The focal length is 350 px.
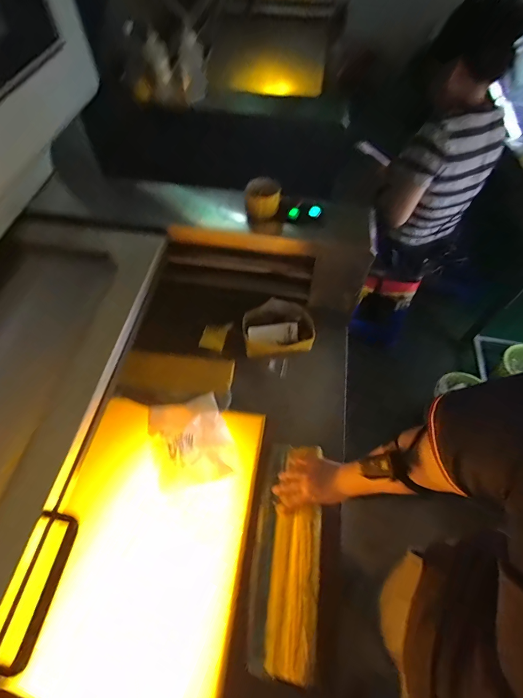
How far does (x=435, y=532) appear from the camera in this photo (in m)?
1.260

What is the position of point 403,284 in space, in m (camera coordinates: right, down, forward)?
(0.611, -0.278, 1.515)

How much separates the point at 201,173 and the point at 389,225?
77.5 cm

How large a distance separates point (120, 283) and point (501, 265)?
4.768 feet

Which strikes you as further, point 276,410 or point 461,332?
point 461,332

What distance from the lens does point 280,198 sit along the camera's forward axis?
2.691 feet

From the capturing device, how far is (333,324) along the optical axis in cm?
104.7

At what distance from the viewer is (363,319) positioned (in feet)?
5.546

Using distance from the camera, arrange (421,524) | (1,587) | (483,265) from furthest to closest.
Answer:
1. (483,265)
2. (421,524)
3. (1,587)

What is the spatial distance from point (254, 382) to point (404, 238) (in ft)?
2.666

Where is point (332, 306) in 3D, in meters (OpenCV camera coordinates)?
(0.202, -0.124, 1.007)

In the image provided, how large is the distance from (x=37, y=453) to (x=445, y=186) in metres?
1.343

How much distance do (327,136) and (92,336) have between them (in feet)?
2.948

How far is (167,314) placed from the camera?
1028 mm

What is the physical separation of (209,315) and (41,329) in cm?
45.6

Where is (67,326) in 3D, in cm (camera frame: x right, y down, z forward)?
(-54.3, -6.5, 97.1)

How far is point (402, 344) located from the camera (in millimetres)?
1729

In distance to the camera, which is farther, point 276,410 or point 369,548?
point 369,548

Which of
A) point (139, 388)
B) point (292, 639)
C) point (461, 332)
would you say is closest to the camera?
point (292, 639)

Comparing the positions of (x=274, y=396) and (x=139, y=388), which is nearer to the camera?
(x=139, y=388)

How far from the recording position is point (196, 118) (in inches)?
47.43

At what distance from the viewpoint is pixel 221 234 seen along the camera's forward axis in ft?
2.811

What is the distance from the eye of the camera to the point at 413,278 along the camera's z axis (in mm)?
1469
